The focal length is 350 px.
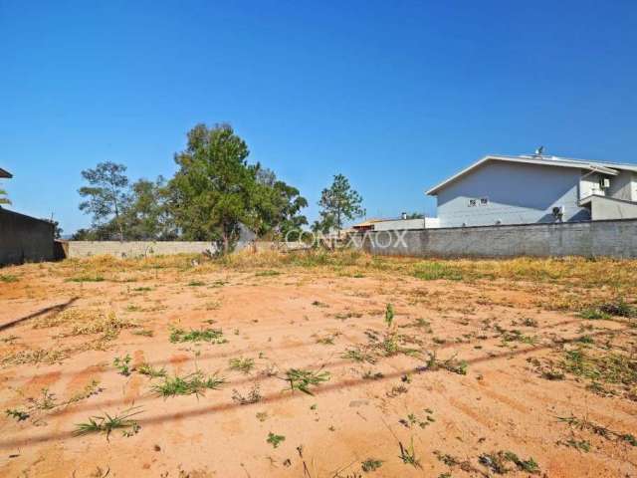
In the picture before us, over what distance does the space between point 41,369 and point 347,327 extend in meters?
2.91

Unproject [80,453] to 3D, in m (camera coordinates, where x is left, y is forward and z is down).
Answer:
(1.21, 1.75, 1.09)

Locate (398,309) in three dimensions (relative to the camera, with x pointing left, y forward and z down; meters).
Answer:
(-1.19, 5.14, 1.04)

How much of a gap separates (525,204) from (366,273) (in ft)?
39.1

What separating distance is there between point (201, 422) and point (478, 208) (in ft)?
67.4

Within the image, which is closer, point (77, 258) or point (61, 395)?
point (61, 395)

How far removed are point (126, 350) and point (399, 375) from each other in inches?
100

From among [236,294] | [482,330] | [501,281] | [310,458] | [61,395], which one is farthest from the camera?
[501,281]

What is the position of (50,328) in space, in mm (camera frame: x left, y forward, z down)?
(3200, 4133, 1063)

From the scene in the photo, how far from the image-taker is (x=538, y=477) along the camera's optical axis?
1606mm

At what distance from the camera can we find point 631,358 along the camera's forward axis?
116 inches

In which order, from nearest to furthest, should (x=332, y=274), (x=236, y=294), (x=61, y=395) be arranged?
1. (x=61, y=395)
2. (x=236, y=294)
3. (x=332, y=274)

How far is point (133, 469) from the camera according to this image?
5.43ft

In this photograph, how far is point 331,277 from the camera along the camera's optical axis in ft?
31.0

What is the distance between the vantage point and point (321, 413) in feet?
7.11

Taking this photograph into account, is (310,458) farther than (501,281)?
No

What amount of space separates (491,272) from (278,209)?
2573 centimetres

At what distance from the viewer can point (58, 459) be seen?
1.71m

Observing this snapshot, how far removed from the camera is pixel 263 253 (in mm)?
15273

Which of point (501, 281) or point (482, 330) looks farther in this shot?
point (501, 281)

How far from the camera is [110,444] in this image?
5.99 feet

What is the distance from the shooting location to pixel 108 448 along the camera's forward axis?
1.79m

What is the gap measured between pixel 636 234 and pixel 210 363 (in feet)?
43.4
